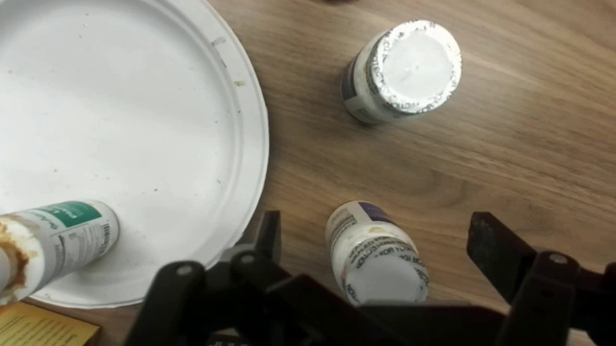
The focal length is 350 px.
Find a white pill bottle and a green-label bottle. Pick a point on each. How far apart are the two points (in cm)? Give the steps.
White pill bottle: pixel (359, 235), depth: about 18.1 cm
Green-label bottle: pixel (72, 235), depth: about 19.1 cm
Difference across the image: about 15.3 cm
Depth difference = 19.1 - 18.1 = 1.0 cm
Straight-line distance = sqrt(difference across the image^2 + depth difference^2) = sqrt(15.3^2 + 1.0^2) = 15.3 cm
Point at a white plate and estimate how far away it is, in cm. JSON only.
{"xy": [145, 120], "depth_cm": 23.1}
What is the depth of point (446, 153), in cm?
24.4
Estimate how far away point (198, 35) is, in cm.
21.2
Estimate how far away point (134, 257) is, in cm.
24.0
